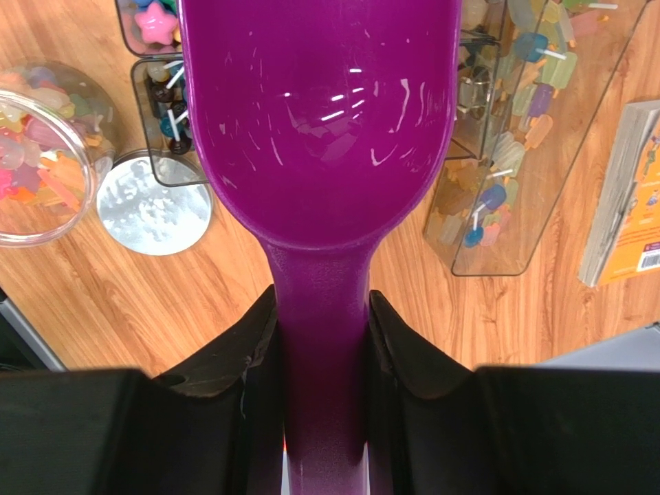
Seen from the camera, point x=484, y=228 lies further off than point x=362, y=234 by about 0.328 m.
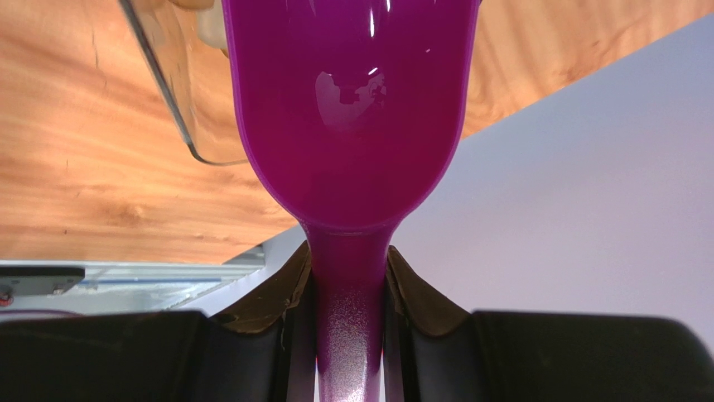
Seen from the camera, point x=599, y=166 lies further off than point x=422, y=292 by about 0.206 m.
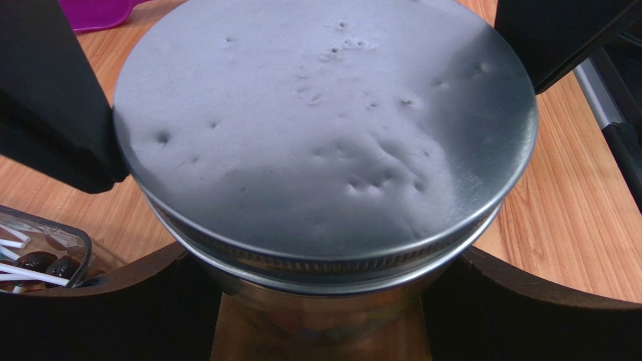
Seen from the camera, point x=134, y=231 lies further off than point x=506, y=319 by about 0.111 m.
